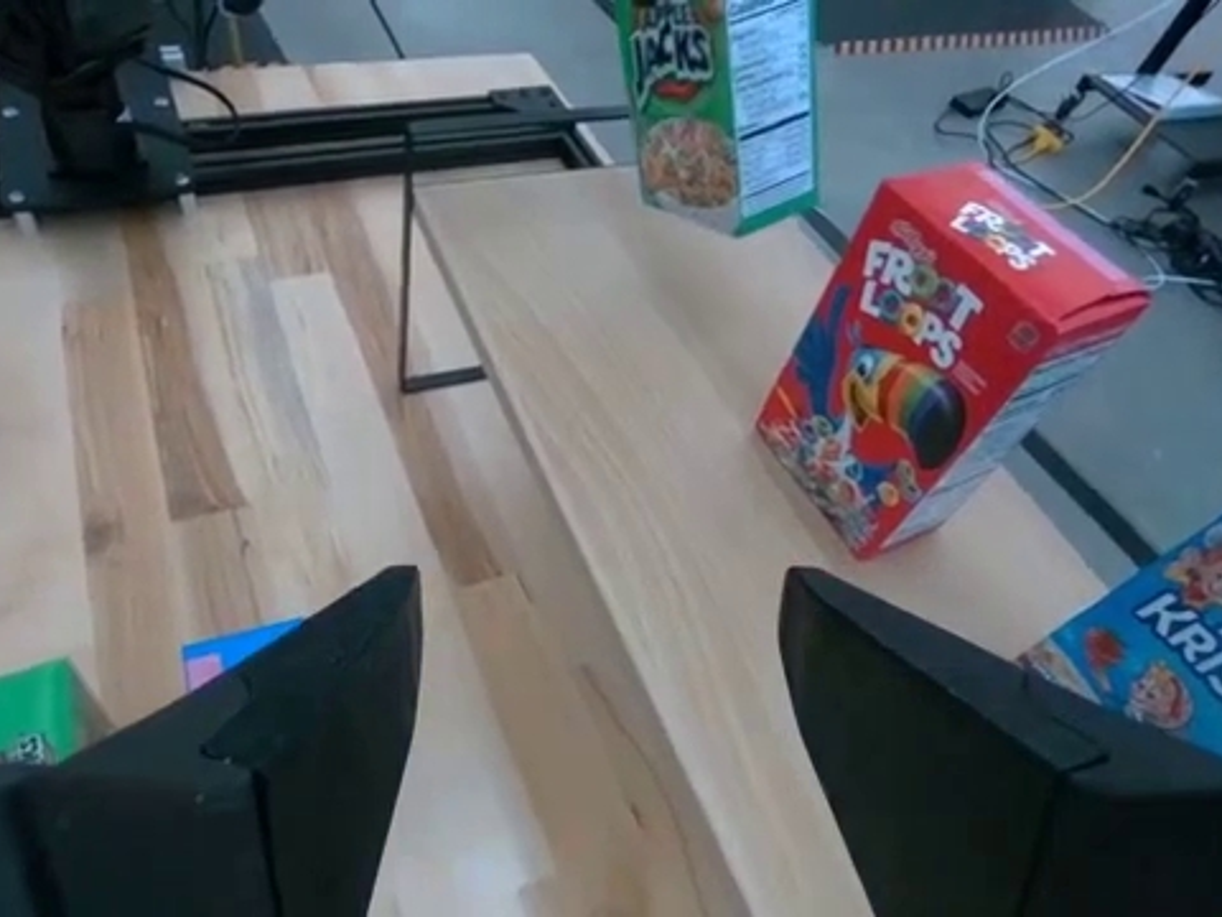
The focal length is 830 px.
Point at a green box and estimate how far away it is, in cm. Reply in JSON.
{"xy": [714, 52], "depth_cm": 30.9}
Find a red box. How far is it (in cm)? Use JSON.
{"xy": [973, 304], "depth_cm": 23.6}
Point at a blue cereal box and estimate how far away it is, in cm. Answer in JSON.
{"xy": [1200, 650], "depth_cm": 20.5}
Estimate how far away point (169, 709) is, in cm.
6.6
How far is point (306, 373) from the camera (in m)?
0.522
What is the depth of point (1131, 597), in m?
0.218
